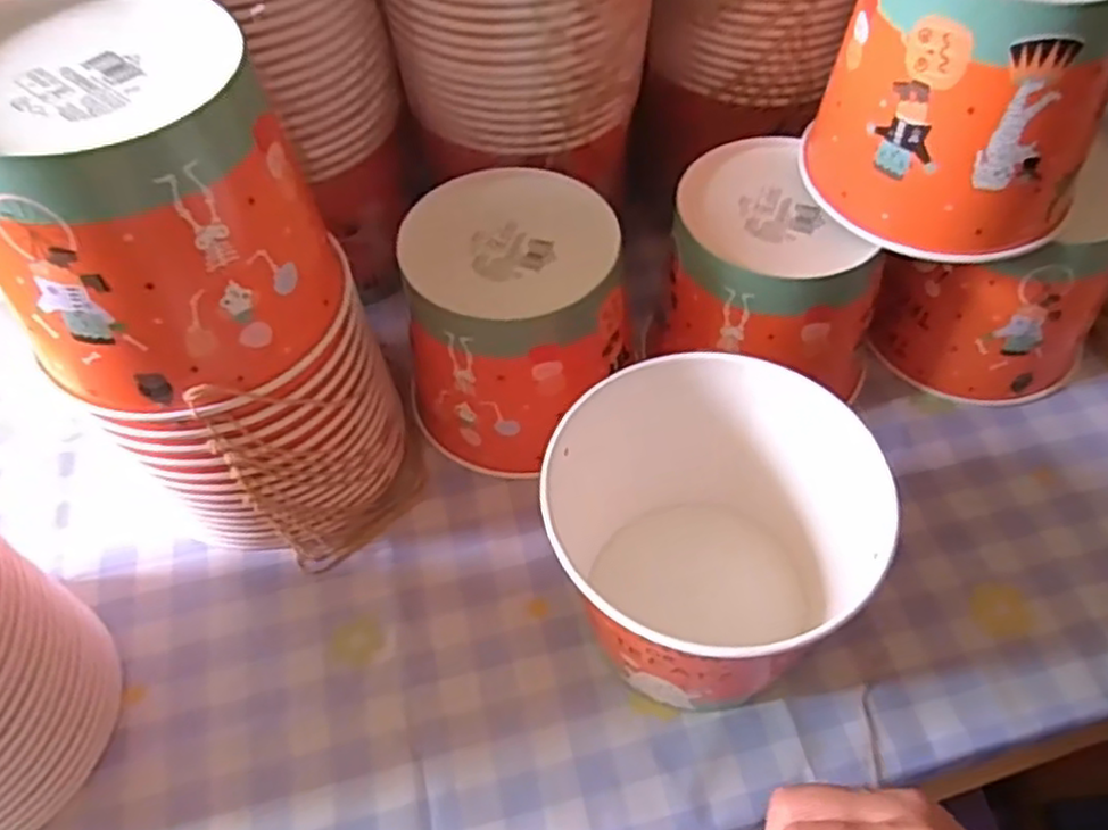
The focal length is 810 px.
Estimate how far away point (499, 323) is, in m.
0.461
